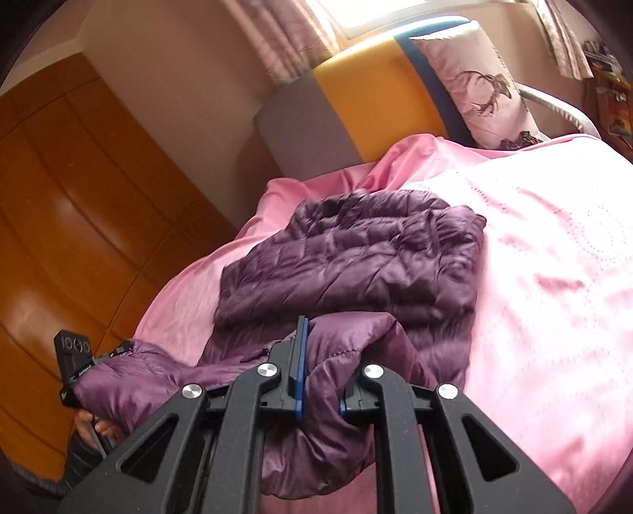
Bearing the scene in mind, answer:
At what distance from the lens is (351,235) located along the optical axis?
1.137 feet

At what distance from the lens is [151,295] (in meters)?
1.155

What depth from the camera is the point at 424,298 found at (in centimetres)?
22.7

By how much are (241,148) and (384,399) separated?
153.7cm

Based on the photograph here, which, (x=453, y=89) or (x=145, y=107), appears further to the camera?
(x=145, y=107)

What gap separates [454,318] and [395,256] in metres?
0.105

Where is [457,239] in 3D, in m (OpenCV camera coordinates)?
(0.162, -0.029, 0.250)

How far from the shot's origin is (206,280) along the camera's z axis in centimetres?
69.5

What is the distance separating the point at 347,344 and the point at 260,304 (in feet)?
0.903

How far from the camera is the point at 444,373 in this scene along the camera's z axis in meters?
0.179

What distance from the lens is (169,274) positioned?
1289 mm

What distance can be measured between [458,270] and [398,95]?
853 millimetres

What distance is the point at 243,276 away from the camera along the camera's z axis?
0.452 m

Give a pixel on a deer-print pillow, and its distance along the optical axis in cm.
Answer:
[483,87], 51.9 cm

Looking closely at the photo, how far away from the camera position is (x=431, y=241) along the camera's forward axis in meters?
0.267

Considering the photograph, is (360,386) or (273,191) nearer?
(360,386)

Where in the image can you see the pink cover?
(554,252)

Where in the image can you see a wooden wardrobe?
[79, 205]

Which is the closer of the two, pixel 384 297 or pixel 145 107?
pixel 384 297

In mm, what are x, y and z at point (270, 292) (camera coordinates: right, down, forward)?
(-69, 41, 348)
